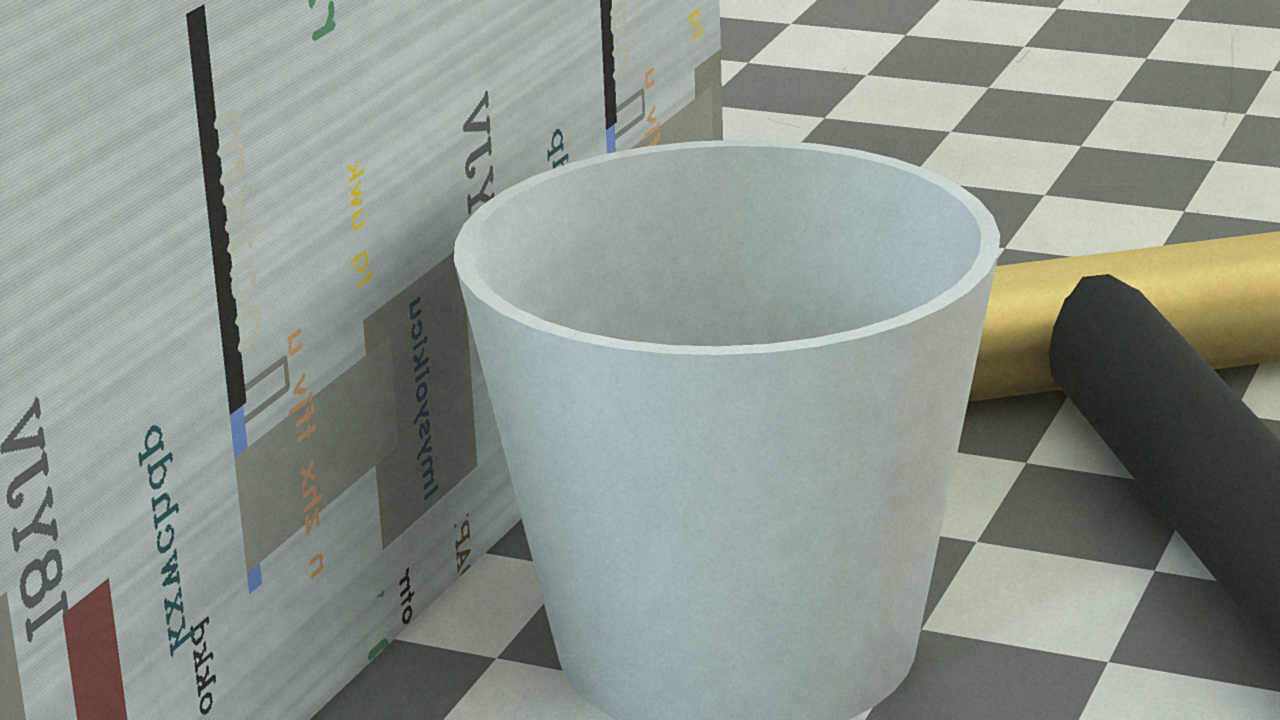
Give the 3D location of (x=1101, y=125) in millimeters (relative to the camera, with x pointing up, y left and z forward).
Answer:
(59, -115, 728)

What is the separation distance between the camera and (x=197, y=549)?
0.45m

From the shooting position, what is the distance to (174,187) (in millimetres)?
429

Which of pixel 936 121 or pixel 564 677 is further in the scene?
pixel 936 121

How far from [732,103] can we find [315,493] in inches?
11.68

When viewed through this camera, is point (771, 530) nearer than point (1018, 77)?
Yes

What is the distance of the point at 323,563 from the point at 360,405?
0.089ft

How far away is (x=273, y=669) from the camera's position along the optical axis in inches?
18.76

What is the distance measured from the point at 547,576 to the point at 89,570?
8.8 cm

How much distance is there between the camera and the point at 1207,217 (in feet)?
2.21

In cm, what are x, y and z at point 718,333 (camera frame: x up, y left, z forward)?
(0.5, -1.4, 52.2)

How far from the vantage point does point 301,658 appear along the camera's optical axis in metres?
0.48

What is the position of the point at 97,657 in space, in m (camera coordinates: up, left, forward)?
(-0.044, 0.080, 0.430)

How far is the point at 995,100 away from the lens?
747 mm

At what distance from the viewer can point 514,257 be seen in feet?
1.63

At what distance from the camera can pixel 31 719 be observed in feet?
1.37

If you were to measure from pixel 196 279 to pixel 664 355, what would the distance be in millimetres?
71

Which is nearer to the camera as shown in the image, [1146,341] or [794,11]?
[1146,341]

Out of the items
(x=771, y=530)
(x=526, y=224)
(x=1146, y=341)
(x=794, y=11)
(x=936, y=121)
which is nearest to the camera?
(x=771, y=530)

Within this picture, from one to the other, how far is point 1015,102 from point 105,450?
374mm

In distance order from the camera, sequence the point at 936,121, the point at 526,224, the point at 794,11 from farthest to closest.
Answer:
the point at 794,11 → the point at 936,121 → the point at 526,224

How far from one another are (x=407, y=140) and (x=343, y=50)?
28mm

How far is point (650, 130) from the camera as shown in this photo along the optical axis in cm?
57.6
